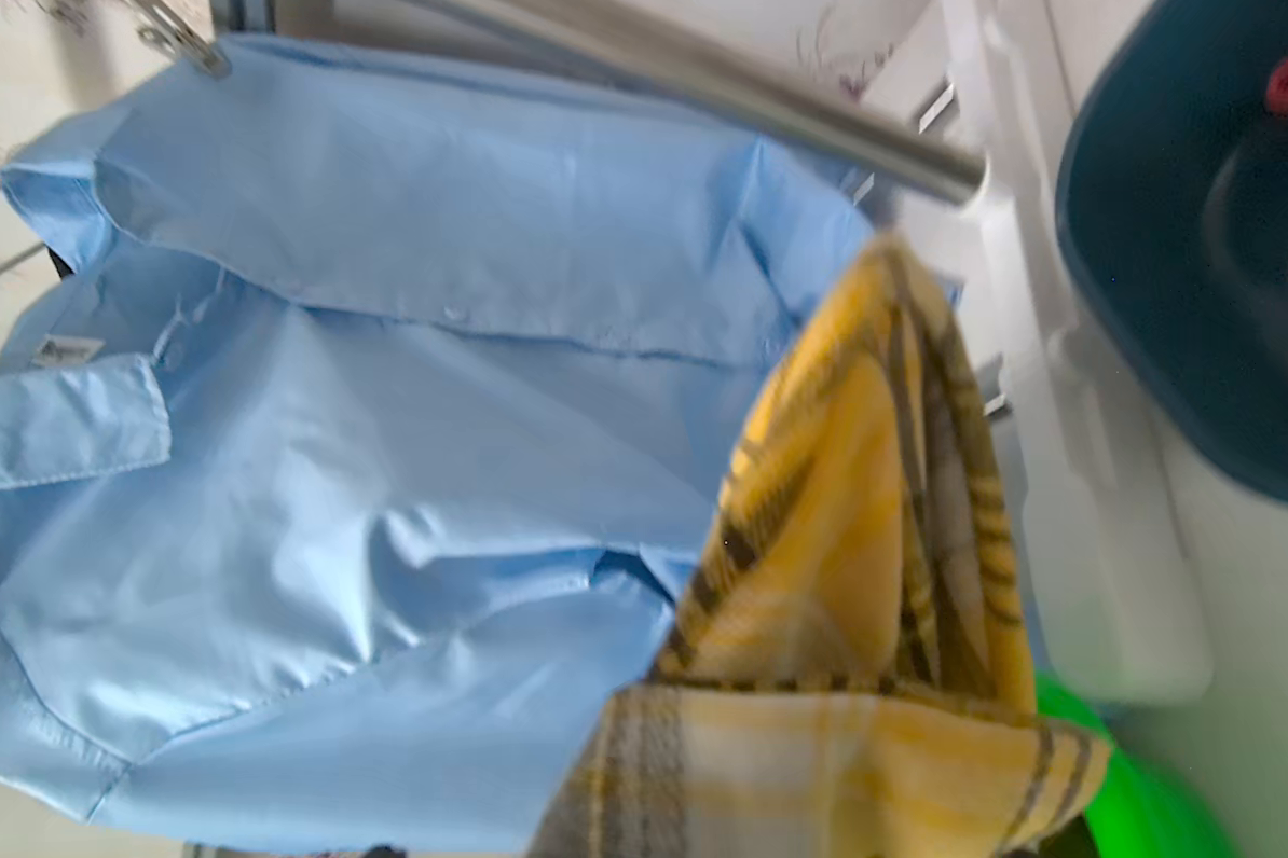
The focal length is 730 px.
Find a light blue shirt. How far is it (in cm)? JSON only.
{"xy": [442, 294], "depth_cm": 41.1}
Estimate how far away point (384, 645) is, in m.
0.32
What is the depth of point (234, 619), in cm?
30.2
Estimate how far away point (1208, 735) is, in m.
0.24
